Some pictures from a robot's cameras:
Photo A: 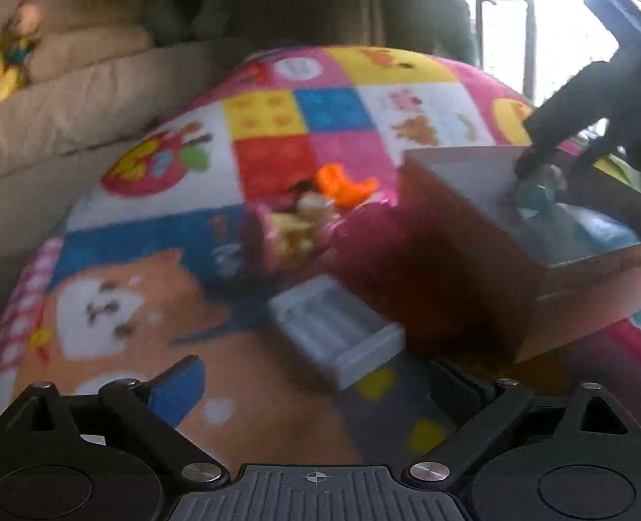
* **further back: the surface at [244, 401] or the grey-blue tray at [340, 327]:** The grey-blue tray at [340, 327].
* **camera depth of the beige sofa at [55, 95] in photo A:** 945mm.
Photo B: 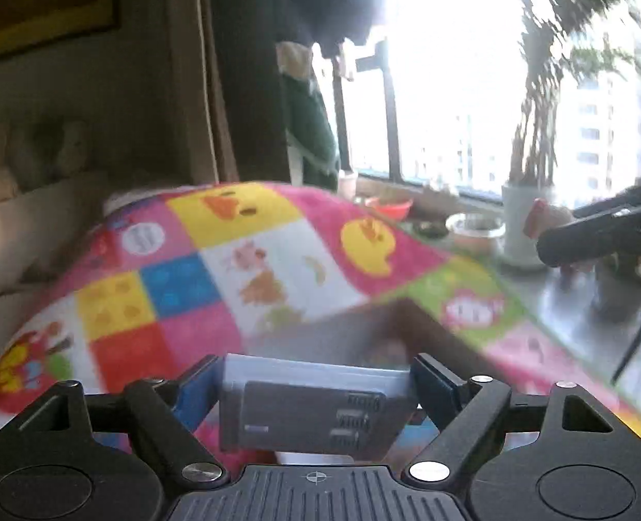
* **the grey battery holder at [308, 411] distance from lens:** 131mm.
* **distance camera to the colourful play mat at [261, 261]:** 585mm.
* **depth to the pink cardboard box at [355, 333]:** 419mm.
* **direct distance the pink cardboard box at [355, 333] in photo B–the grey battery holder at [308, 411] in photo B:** 293mm.
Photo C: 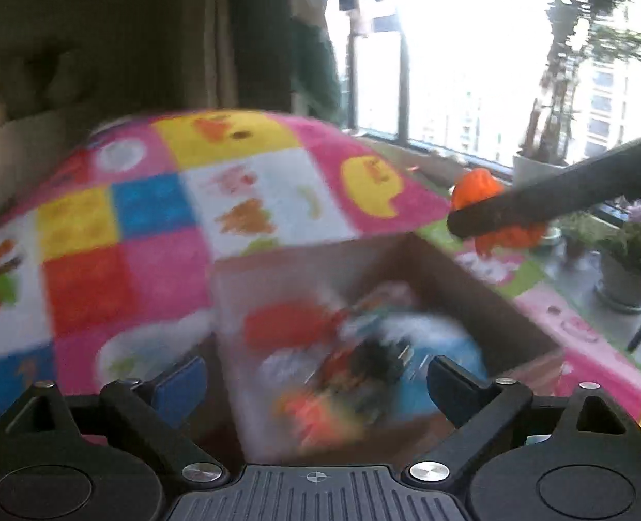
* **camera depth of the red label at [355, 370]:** 229mm.
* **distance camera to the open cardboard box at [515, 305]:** 241mm.
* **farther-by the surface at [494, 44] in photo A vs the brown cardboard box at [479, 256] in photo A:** 2393mm.
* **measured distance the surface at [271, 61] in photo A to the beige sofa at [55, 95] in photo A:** 880mm.
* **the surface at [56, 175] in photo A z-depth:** 844mm.
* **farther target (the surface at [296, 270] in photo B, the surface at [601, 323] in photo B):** The surface at [601, 323] in photo B.
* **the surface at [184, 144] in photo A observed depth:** 425mm.
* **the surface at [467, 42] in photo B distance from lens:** 2019mm.
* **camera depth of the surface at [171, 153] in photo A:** 415mm.
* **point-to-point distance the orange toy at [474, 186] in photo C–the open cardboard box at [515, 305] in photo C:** 94mm.
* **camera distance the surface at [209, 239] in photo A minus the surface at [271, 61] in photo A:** -231mm.
